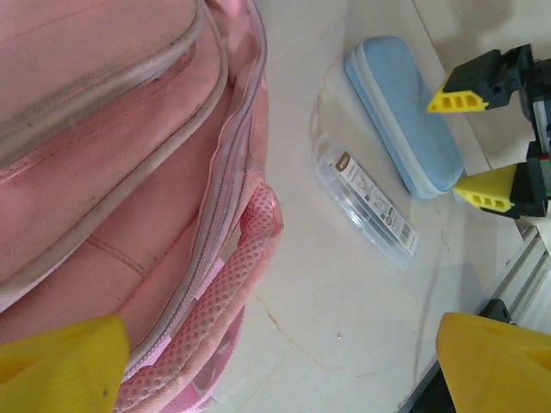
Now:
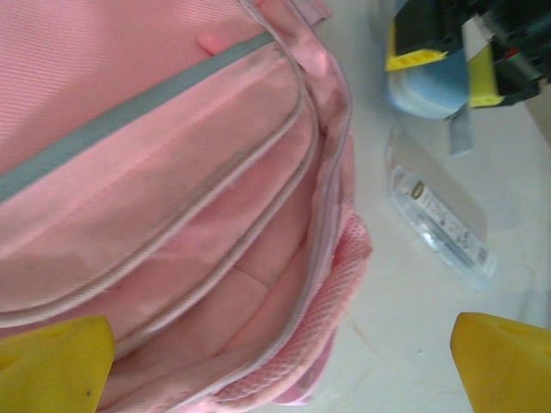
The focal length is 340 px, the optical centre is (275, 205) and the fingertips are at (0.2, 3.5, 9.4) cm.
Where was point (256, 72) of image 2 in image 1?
out of view
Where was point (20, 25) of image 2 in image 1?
out of view
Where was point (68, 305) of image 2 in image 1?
out of view
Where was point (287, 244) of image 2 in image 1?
[173, 218]
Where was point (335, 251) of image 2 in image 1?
[238, 228]
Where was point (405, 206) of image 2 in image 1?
[329, 178]
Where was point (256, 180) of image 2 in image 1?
[131, 125]
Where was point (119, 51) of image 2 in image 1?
out of view
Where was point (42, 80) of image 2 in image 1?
out of view
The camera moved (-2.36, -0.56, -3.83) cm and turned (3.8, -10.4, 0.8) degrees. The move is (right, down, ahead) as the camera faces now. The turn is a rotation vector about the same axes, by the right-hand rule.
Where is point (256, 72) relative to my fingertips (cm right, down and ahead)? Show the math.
In image 1: out of view, so can't triangulate
Depth by eye ≈ 19.4 cm
Right of the camera = (x - centre x) · depth / focal length = (256 - 275) · 19.4 / 340 = -1.1 cm
Down from the camera = (y - centre y) · depth / focal length = (72 - 205) · 19.4 / 340 = -7.6 cm
Offset = (right, down, depth) - fingertips = (-1.1, -7.6, 19.4) - (0.2, 3.5, 9.4) = (-1.3, -11.1, 10.0) cm
Is that point where the fingertips would close? no
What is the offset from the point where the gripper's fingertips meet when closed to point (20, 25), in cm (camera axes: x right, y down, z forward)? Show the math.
In image 1: out of view, so can't triangulate
Depth by eye ≈ 14.6 cm
Right of the camera ≈ -11.1 cm
Down from the camera ≈ -7.9 cm
Offset = (right, down, depth) - fingertips = (-11.1, -7.9, 14.6) - (0.2, 3.5, 9.4) = (-11.3, -11.4, 5.2) cm
Is that point where the fingertips would close? no
